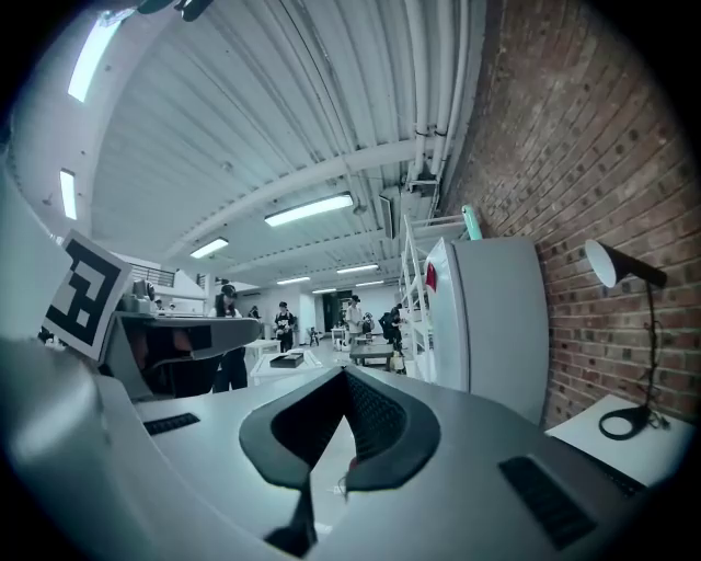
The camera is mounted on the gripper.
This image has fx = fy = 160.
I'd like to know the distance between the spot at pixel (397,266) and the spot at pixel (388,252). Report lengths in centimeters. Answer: 41.7 cm
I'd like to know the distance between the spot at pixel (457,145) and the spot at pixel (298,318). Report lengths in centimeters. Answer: 412.2 cm
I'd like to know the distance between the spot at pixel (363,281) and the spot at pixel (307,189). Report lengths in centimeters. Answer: 265.8 cm
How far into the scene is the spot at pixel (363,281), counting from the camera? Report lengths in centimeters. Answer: 419.4 cm
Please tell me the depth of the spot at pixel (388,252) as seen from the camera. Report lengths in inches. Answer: 157.7 in
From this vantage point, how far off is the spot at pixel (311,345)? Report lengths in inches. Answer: 151.3 in
